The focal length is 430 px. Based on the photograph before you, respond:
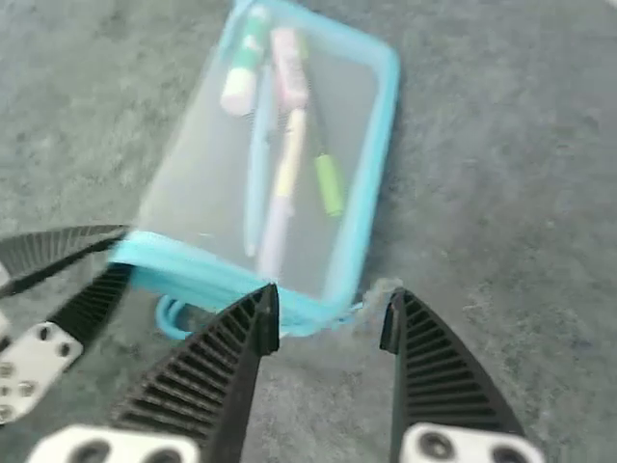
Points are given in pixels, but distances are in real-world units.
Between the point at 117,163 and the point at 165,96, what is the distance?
0.195ft

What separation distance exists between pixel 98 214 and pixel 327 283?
6.47 inches

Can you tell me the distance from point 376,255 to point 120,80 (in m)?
0.224

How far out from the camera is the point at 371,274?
302 millimetres

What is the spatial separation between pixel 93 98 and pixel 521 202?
31.7 cm

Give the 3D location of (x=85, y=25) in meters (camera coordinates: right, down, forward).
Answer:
(-0.172, -0.153, 0.323)

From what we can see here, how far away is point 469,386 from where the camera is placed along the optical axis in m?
0.092

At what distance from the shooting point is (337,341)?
0.293m

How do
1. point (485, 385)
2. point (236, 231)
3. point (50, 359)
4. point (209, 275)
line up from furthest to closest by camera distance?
1. point (236, 231)
2. point (209, 275)
3. point (50, 359)
4. point (485, 385)

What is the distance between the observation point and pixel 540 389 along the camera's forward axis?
0.292 metres

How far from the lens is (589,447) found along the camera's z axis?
286mm

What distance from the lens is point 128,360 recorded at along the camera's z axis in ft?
0.939

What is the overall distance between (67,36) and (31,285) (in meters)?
0.217

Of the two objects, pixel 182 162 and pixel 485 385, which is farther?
pixel 182 162

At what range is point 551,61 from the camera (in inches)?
13.36

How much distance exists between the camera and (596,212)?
1.026ft

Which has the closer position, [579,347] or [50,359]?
[50,359]

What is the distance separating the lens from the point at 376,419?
286 mm

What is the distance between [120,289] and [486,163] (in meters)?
0.257

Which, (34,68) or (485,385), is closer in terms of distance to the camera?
(485,385)

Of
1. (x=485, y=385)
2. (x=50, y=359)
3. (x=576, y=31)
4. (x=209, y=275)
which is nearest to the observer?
(x=485, y=385)

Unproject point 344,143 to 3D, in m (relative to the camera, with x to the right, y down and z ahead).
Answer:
(0.021, -0.067, 0.327)

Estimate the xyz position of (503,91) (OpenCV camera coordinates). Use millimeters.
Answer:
(141, -106, 330)
